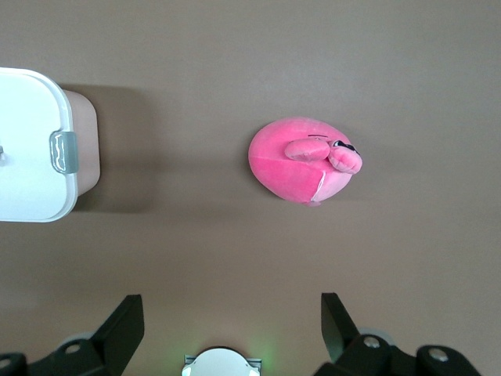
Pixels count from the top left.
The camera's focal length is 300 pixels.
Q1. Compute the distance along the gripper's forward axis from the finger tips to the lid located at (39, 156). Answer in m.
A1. 0.312m

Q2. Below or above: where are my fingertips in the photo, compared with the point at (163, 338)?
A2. above

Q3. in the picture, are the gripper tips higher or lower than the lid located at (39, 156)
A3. lower

